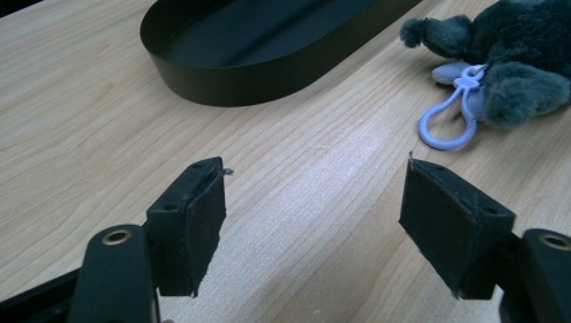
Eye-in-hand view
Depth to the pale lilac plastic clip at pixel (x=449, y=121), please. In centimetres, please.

around 17 centimetres

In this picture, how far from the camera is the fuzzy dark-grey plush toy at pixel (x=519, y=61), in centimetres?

around 14 centimetres

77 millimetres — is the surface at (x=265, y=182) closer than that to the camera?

no

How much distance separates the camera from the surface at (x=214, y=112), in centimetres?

around 20 centimetres

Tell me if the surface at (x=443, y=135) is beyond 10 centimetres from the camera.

yes

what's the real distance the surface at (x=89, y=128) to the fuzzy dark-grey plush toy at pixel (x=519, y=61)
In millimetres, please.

around 259 millimetres

